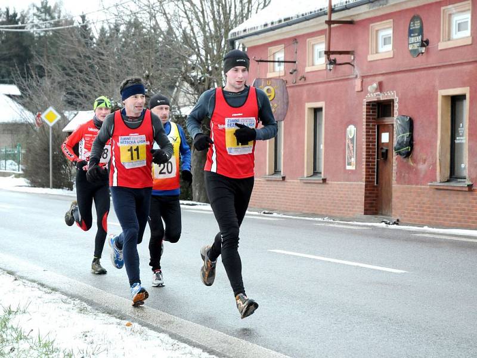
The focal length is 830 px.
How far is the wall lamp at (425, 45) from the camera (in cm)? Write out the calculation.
Endpoints: (426, 38), (422, 54)
Physical size ≈ 35.5 cm
Size in the image = √((426 − 422)² + (54 − 38)²) = 16 px
Distance = focal length × physical size / size in the image = 830 × 35.5 / 16 = 1841.6 cm
